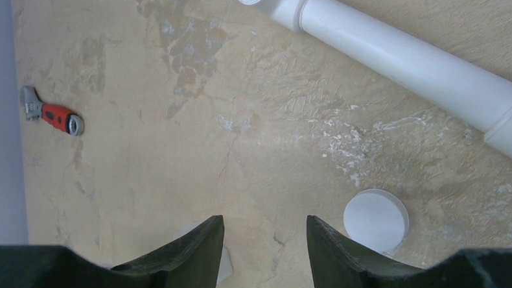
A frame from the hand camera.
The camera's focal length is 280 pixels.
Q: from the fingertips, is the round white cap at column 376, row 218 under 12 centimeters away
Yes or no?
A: yes
